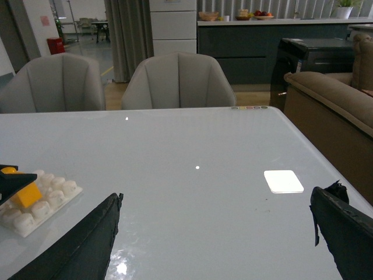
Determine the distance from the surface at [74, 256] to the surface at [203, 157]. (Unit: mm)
541
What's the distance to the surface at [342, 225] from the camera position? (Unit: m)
0.081
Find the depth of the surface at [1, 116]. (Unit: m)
0.856
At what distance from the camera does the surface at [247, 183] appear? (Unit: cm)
51.0
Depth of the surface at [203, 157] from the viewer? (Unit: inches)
23.7
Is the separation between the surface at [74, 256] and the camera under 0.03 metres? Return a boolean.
False
